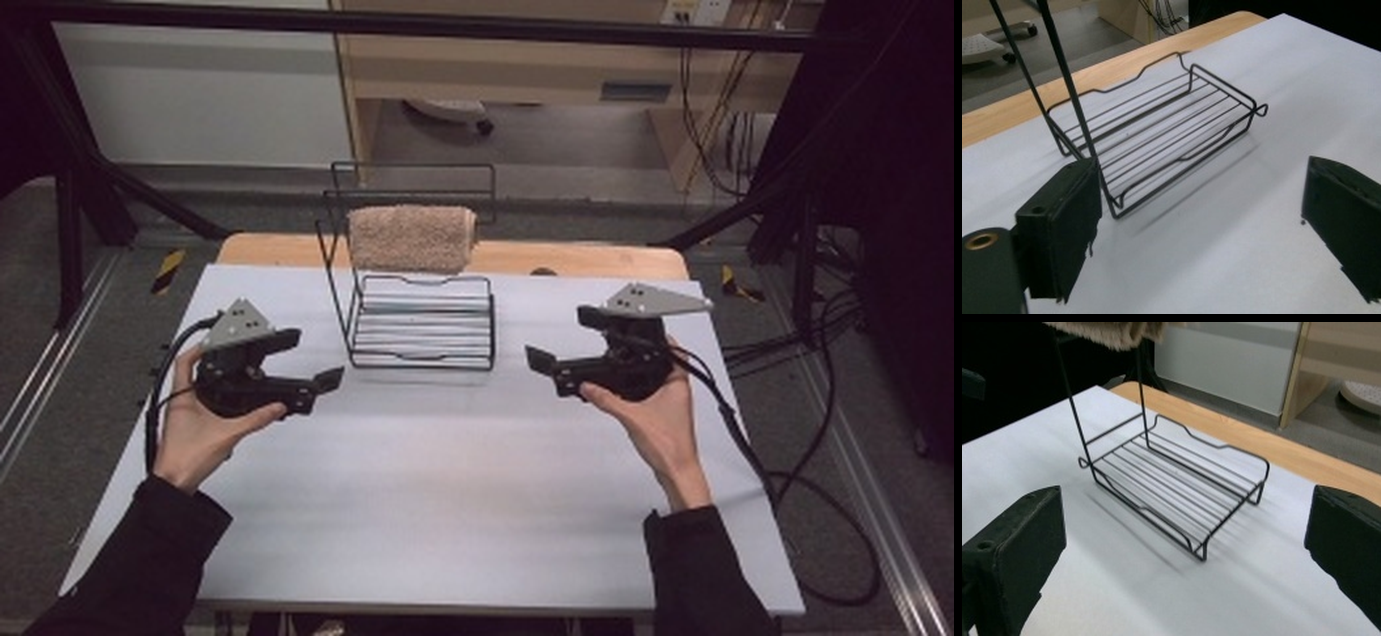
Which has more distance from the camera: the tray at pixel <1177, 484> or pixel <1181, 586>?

the tray at pixel <1177, 484>

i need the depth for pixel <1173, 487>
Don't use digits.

fifteen inches

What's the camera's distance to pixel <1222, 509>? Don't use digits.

fourteen inches

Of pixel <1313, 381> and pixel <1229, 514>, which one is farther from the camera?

pixel <1313, 381>

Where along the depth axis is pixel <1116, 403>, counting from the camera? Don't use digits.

twenty-three inches

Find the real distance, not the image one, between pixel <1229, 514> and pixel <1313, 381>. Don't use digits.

sixty-one inches

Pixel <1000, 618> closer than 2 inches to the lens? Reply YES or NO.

NO

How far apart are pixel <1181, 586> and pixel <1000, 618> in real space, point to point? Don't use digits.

nine inches

